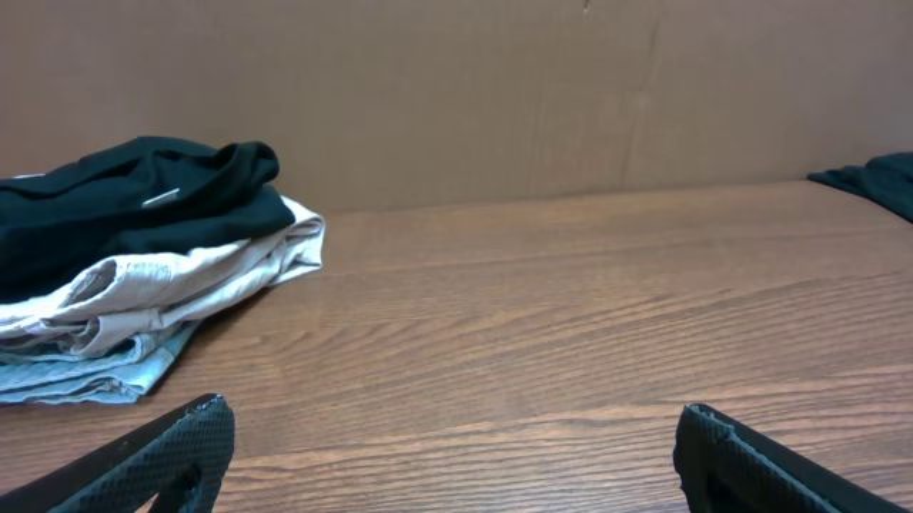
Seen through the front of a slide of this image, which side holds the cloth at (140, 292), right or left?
left
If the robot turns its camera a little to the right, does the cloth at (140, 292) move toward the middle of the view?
no
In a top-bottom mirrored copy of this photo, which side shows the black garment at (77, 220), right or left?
left
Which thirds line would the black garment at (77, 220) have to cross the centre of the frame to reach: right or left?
right
